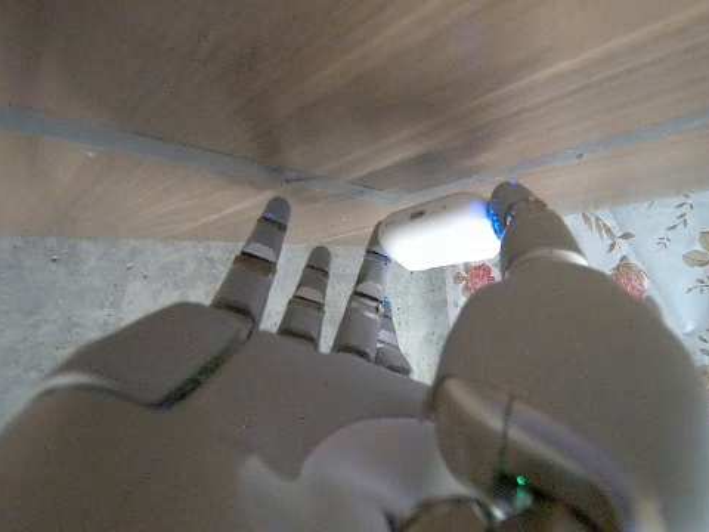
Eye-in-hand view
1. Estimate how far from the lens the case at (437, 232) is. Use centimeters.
Its depth is about 13.1 centimeters.
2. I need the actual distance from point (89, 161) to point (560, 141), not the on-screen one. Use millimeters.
Looks like 200 millimeters.
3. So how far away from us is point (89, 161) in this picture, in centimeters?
Somewhere near 14.0 centimeters.
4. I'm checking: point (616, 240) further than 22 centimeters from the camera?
yes
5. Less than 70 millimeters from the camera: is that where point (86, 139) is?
no
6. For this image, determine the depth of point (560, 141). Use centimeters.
14.7 centimeters, roughly.
